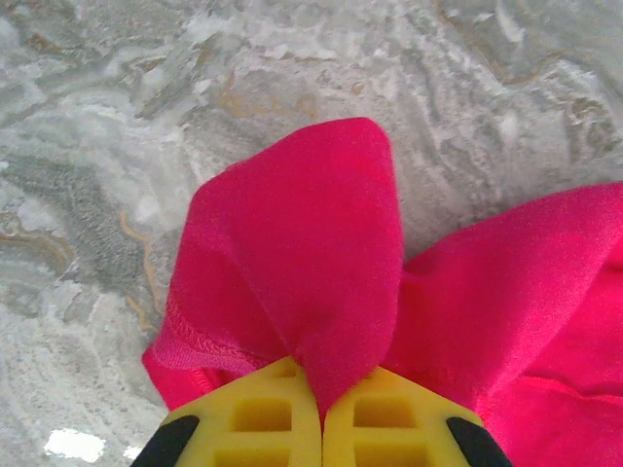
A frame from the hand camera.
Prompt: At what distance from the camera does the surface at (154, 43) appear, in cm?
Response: 20.7 cm.

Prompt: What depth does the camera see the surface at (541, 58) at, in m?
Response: 0.264 m.

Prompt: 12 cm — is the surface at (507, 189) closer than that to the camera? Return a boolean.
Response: False

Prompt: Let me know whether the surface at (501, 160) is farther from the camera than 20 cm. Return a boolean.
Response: True

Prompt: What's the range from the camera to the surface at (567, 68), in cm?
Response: 26.9 cm.

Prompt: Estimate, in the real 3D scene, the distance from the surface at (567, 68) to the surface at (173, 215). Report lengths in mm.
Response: 285 mm.

